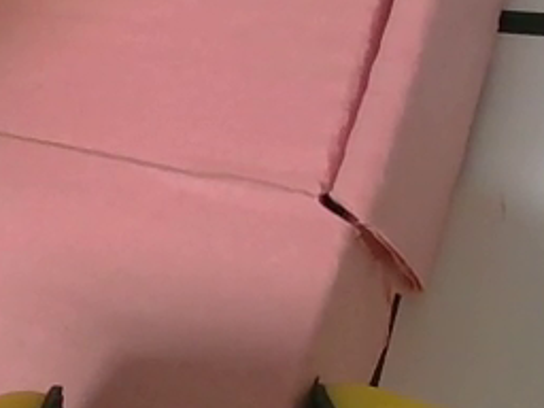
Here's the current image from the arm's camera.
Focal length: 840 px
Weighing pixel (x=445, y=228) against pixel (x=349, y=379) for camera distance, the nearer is pixel (x=349, y=379).
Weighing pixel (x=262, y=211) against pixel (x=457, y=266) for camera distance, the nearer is pixel (x=262, y=211).
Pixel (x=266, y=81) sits 9.9 centimeters from the camera.
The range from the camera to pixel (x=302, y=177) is 9.4 centimeters.
